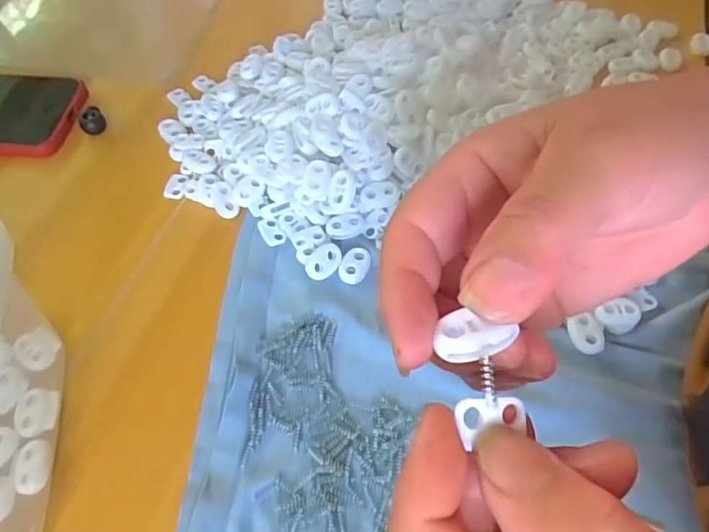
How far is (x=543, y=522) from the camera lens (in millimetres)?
108

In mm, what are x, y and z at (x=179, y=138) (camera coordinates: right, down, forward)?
(-111, -80, 342)

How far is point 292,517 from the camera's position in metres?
0.226

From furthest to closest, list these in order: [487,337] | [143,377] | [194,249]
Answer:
[194,249]
[143,377]
[487,337]

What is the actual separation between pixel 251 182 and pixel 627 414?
23.2 centimetres

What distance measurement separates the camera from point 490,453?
4.83 inches

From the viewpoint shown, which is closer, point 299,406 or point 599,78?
point 299,406

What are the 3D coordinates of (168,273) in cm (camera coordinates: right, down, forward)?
(-10.2, 0.4, 29.7)

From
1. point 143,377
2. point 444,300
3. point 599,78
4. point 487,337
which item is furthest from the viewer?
point 599,78

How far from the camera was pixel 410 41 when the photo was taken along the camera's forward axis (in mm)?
335

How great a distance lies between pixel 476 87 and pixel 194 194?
0.179 metres

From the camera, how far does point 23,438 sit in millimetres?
240

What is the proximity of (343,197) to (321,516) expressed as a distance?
162mm

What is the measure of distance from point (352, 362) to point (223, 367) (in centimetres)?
6.3

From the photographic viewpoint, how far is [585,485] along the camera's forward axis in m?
0.113

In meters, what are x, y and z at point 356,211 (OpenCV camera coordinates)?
(0.001, -0.031, 0.306)

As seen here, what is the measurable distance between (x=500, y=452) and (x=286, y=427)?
143 mm

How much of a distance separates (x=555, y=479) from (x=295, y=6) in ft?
1.861

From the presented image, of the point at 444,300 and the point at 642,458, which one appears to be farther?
the point at 642,458

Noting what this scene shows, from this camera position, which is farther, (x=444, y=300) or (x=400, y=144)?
(x=400, y=144)

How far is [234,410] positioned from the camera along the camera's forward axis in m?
0.249

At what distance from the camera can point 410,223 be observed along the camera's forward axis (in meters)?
0.154

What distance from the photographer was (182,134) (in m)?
0.344
